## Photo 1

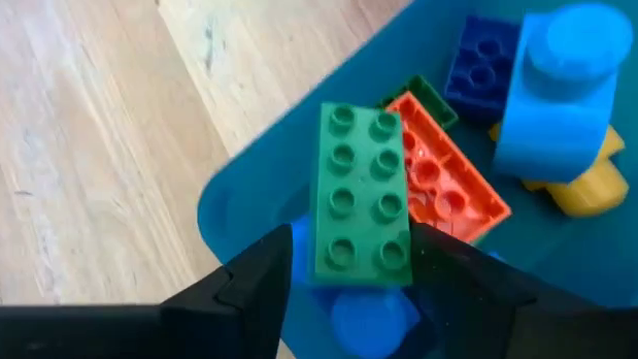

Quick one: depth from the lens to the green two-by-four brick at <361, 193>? 11.1 cm
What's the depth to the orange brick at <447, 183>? 13.5 cm
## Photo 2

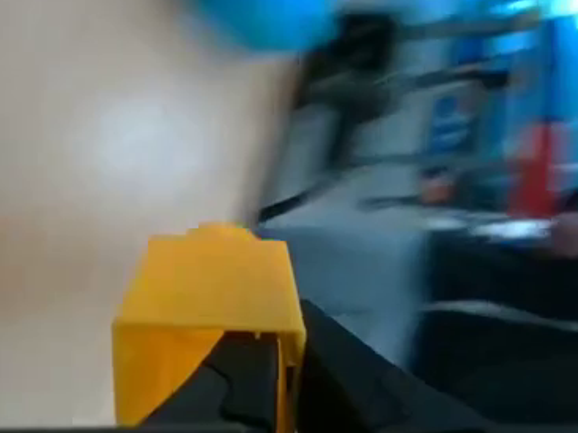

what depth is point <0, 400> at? 11.0 cm
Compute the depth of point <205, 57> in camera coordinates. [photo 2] 17.9 cm
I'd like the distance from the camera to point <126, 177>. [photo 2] 14.5 cm
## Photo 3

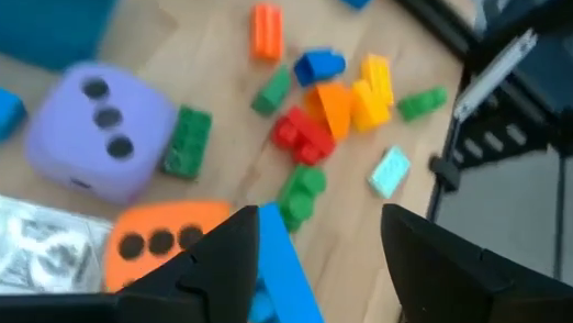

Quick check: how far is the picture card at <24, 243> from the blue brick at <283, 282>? 19.7 cm
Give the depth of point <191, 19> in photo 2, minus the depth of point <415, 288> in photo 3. 8.4 cm
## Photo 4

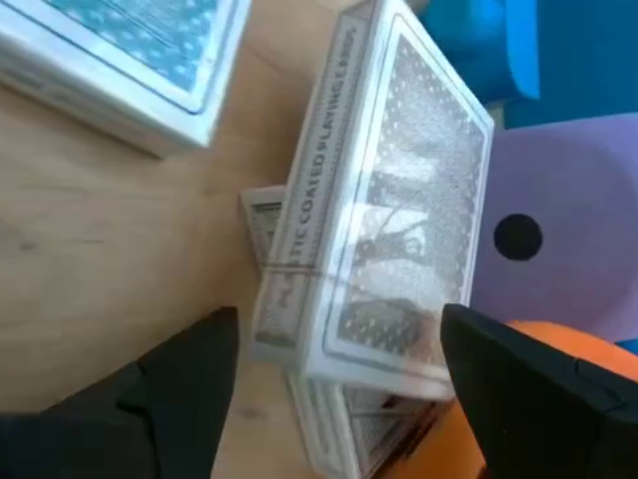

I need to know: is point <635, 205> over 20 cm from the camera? no
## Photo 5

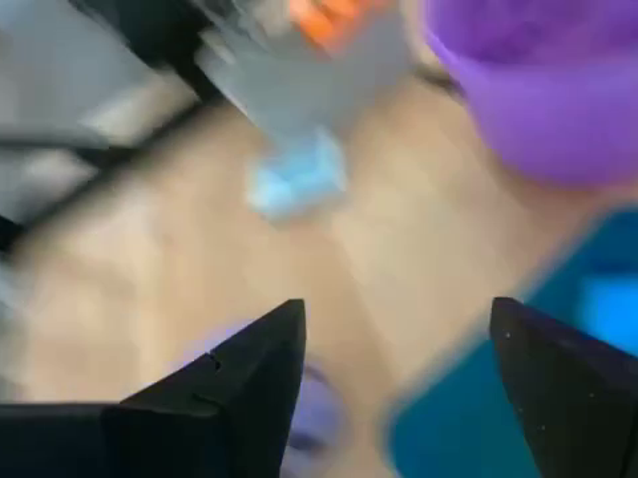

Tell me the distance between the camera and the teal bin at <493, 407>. 24.5 cm
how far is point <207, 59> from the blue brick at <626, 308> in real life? 51.8 cm
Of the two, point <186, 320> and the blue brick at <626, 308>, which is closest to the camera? the blue brick at <626, 308>
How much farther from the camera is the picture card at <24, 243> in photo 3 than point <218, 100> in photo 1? 4.0 cm
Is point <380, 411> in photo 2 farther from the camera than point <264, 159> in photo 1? no
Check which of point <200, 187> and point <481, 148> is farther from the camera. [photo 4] point <481, 148>
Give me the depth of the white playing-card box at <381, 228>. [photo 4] 9.8 cm
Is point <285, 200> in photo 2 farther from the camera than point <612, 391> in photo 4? yes
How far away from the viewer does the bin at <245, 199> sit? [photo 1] 14.3 cm
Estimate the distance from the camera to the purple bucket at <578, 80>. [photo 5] 19.1 cm
